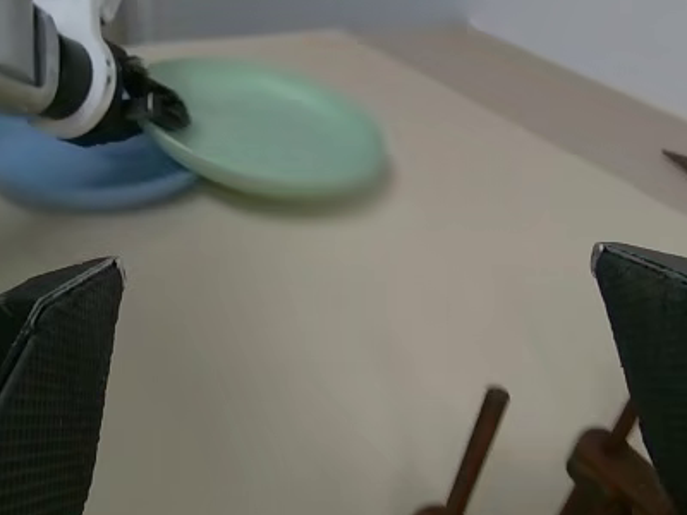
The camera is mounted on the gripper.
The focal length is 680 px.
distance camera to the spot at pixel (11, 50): 30.9 centimetres
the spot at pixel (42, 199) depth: 40.1 centimetres
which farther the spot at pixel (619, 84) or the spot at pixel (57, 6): the spot at pixel (619, 84)
